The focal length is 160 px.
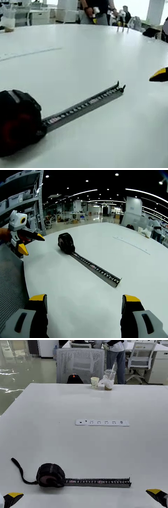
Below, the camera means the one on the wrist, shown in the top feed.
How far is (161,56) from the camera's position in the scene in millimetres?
922

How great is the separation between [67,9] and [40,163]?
6.666m

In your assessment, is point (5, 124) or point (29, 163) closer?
point (5, 124)

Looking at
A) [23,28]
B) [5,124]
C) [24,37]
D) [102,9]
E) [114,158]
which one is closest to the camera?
[5,124]

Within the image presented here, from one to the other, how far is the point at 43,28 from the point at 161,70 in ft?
3.246

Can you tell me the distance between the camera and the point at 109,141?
0.820 feet

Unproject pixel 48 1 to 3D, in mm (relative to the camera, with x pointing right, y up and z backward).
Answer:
(-1539, 3799, -6238)

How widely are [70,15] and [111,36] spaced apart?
5053 mm

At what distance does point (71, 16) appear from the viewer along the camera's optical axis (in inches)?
221.35

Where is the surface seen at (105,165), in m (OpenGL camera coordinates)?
(0.035, -0.120, -0.208)

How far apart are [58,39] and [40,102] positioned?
22.57 inches

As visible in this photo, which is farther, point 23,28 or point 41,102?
point 23,28

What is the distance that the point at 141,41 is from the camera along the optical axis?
125.6cm

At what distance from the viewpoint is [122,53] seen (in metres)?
0.763

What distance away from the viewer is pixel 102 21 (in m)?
1.692

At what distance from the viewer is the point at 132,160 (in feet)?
0.724

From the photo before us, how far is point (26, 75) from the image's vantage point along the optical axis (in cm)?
41.2

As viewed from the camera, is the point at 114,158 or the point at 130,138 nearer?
the point at 114,158

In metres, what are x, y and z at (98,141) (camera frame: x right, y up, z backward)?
(0.026, -0.095, -0.248)

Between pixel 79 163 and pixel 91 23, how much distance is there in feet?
5.284

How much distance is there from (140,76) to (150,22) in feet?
19.089

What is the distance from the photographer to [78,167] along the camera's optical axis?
0.652 ft

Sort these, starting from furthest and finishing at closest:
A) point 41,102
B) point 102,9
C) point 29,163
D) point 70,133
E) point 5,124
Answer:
1. point 102,9
2. point 41,102
3. point 70,133
4. point 29,163
5. point 5,124
